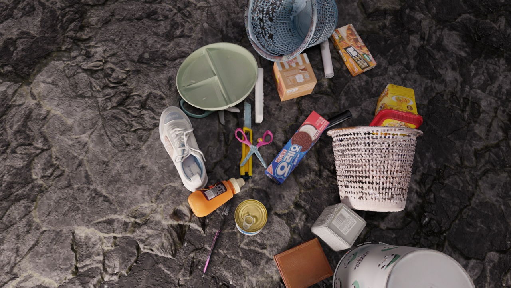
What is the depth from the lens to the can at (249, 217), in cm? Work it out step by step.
Opposite edges: (251, 199), (251, 235)
Real span across the line of sight ≈ 8.8 cm
Span in the image = 235 − 199 = 36 px
Focal length ≈ 370 px
Distance from the camera = focal length × real span / span in the image = 370 × 8.8 / 36 = 90.4 cm
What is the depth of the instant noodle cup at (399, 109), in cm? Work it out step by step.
Opposite edges: (370, 122), (422, 122)
Real span across the line of sight ≈ 14.3 cm
Span in the image = 422 − 370 = 52 px
Distance from the camera = focal length × real span / span in the image = 370 × 14.3 / 52 = 101.8 cm
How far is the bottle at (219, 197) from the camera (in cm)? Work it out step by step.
Opposite edges: (191, 208), (244, 181)
Real span across the line of sight ≈ 15.1 cm
Span in the image = √((244 − 191)² + (208 − 181)²) = 59 px
Distance from the camera = focal length × real span / span in the image = 370 × 15.1 / 59 = 94.7 cm
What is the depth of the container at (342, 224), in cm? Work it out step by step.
Opposite edges: (321, 213), (355, 240)
Real span across the line of sight ≈ 10.6 cm
Span in the image = √((355 − 321)² + (240 − 213)²) = 43 px
Distance from the camera = focal length × real span / span in the image = 370 × 10.6 / 43 = 91.2 cm
